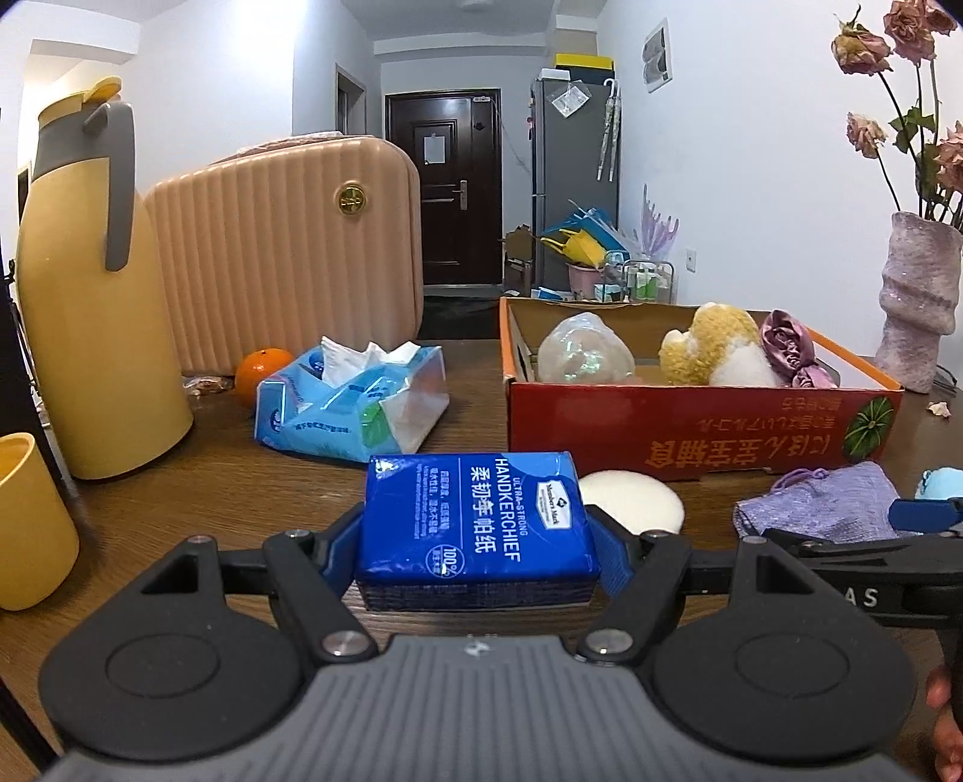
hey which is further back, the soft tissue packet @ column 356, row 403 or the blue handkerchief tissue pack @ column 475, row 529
the soft tissue packet
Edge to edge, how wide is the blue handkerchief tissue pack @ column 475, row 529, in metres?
0.068 metres
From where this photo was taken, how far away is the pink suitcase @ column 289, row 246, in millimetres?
377 millimetres
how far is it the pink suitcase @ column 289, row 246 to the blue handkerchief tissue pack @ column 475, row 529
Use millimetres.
354 millimetres
